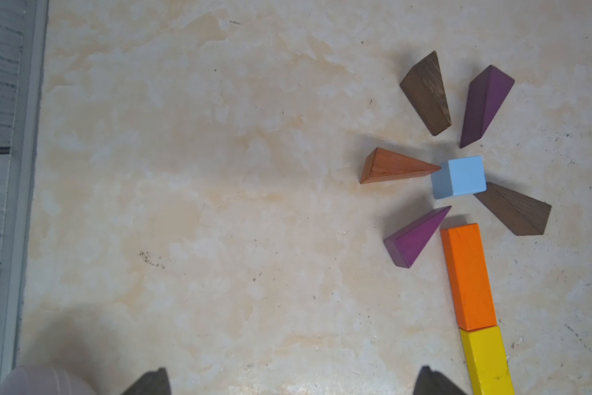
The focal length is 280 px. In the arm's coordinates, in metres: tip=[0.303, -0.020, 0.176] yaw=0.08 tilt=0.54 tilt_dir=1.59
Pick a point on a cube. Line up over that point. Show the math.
Cube: at (459, 176)
Spot straight below the gripper: (279, 294)
Offset right in the picture ≈ 0.155 m
Offset up in the picture ≈ 0.098 m
Picture right, in the arm's axes = (cos(yaw), sin(yaw)) = (cos(0.08), sin(0.08)) = (0.997, 0.080)
Picture up, in the arm's axes = (-sin(yaw), cos(yaw)) = (-0.080, 0.997)
Move = offset right × picture right + offset up × picture up = 0.155 × (0.997, 0.080) + 0.098 × (-0.080, 0.997) = (0.147, 0.110) m
Target = tip + move = (0.303, -0.020) + (0.147, 0.110) = (0.450, 0.090) m
Distance to move = √(0.147² + 0.110²) = 0.184 m
Already lined up (within 0.02 m)? 0.184 ≥ 0.02, so no
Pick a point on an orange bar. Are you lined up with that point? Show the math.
Orange bar: at (467, 276)
Spot straight below the gripper: (279, 294)
Offset right in the picture ≈ 0.171 m
Offset up in the picture ≈ 0.016 m
Picture right, in the arm's axes = (cos(yaw), sin(yaw)) = (cos(0.08), sin(0.08)) = (0.997, 0.080)
Picture up, in the arm's axes = (-sin(yaw), cos(yaw)) = (-0.080, 0.997)
Move = offset right × picture right + offset up × picture up = 0.171 × (0.997, 0.080) + 0.016 × (-0.080, 0.997) = (0.169, 0.030) m
Target = tip + move = (0.303, -0.020) + (0.169, 0.030) = (0.472, 0.010) m
Distance to move = √(0.169² + 0.030²) = 0.172 m
Lined up (within 0.02 m)? 0.172 ≥ 0.02, so no
